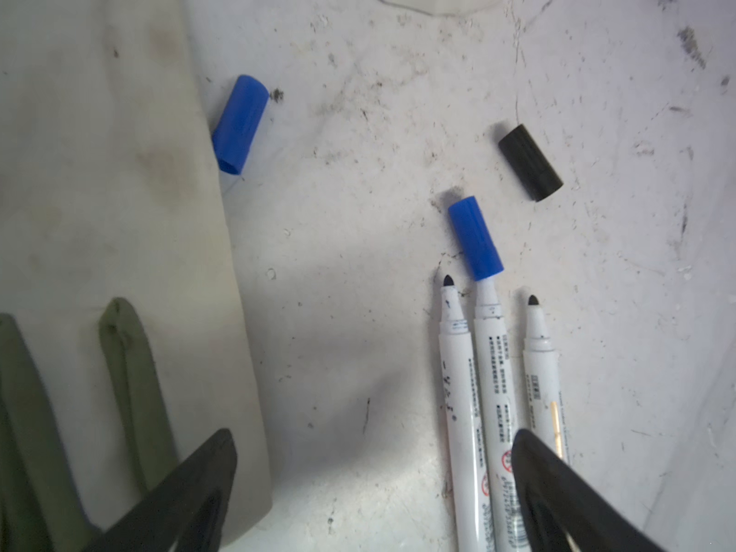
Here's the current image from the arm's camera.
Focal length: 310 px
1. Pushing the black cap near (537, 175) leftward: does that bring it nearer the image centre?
yes
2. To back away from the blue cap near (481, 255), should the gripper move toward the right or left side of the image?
left
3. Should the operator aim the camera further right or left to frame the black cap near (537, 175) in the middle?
right
